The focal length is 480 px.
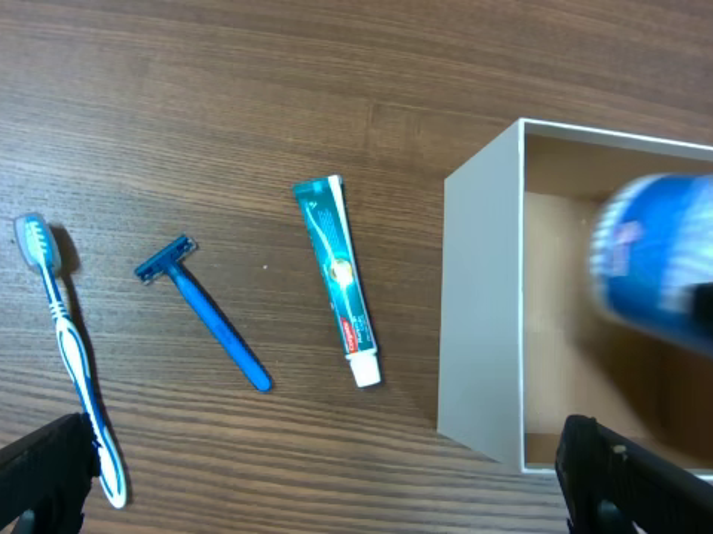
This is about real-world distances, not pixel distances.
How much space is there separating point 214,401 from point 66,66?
0.250m

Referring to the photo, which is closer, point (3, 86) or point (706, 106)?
point (3, 86)

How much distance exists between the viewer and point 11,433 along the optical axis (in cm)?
27.7

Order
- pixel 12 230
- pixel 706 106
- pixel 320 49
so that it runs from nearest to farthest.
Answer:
pixel 12 230 → pixel 320 49 → pixel 706 106

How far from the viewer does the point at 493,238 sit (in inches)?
11.01

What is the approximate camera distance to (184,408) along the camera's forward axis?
301mm

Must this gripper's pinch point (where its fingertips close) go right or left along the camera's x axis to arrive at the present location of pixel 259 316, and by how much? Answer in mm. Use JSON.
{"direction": "left", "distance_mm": 59}

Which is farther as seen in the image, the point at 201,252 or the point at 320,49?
the point at 320,49

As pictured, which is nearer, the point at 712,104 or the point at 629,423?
the point at 629,423

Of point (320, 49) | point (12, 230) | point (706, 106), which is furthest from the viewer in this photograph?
point (706, 106)

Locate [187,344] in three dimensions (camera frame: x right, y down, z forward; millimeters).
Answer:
(-110, 51, 308)

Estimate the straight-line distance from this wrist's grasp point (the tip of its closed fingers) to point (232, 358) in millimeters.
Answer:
221

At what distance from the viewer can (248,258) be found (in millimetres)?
325

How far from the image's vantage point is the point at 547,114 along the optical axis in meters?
0.395

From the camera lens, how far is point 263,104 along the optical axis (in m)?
0.344

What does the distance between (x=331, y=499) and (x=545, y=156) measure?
25.9cm

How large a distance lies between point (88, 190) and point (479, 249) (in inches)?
10.03

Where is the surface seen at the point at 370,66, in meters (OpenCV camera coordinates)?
(0.010, -0.153, 0.368)

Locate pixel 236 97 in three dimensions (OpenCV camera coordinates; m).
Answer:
(-0.086, -0.122, 0.341)

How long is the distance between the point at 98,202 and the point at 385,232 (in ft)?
0.643

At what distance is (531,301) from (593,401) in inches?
3.39

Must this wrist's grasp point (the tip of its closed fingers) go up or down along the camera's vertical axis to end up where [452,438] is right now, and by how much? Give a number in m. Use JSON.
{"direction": "down", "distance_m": 0.074}

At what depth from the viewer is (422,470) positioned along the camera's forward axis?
0.328 meters

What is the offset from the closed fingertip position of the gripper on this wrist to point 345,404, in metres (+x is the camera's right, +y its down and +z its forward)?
(-0.001, 0.058, 0.229)

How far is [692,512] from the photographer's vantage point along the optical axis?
64mm

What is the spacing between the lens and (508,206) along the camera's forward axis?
26.9cm

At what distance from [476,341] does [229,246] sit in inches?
6.70
